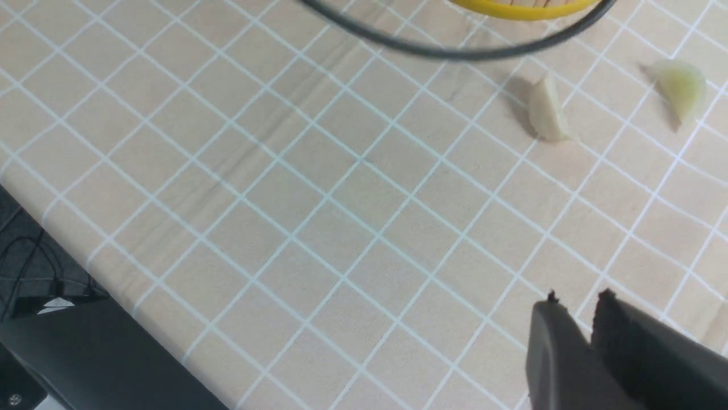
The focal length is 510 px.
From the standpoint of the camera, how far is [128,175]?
385 mm

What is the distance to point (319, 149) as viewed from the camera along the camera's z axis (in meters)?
0.396

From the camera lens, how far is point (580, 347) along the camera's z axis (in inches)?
3.58

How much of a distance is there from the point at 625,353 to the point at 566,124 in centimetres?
34.6

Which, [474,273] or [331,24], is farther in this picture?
[331,24]

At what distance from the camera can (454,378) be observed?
34.6 centimetres

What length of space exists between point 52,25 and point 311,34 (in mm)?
212

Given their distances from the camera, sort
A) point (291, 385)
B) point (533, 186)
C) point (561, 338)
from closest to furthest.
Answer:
point (561, 338) → point (291, 385) → point (533, 186)

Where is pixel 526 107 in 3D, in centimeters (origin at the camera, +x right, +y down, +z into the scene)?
(12.2, -8.6, 41.6)

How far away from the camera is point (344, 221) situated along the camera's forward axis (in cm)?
37.9

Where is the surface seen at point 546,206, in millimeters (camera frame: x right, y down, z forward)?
(129, -6, 389)

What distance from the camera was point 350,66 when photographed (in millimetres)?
420

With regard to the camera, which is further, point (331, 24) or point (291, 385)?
point (331, 24)

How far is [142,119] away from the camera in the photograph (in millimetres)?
399

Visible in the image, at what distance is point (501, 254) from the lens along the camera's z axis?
37.5cm

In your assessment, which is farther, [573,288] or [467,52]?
[467,52]

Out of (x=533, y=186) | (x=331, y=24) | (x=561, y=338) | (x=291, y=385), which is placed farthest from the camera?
(x=331, y=24)

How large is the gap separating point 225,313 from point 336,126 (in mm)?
162

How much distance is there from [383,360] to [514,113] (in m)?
0.218

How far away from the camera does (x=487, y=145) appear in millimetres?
403

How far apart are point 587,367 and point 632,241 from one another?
334 mm

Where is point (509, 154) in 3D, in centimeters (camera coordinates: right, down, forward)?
(10.5, -4.7, 40.1)
